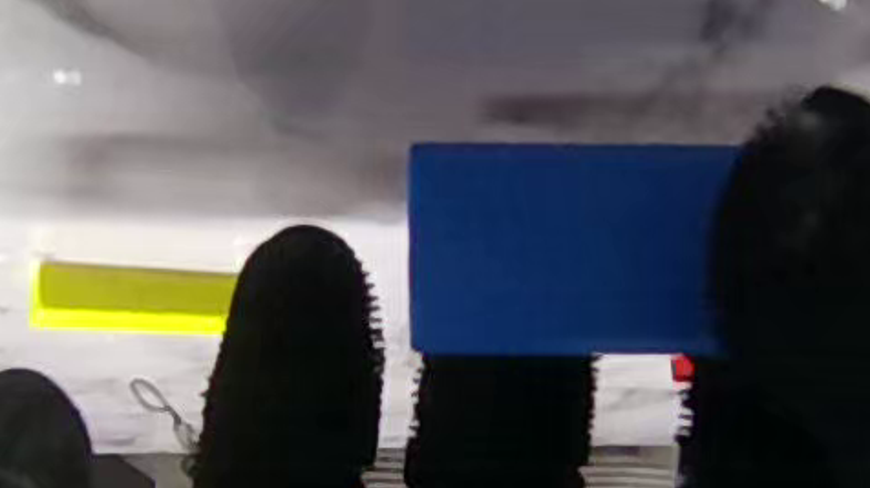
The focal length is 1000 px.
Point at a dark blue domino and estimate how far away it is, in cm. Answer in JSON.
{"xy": [558, 249], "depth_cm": 10.7}
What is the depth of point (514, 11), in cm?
8.5
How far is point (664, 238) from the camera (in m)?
0.106
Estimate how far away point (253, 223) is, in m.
0.142
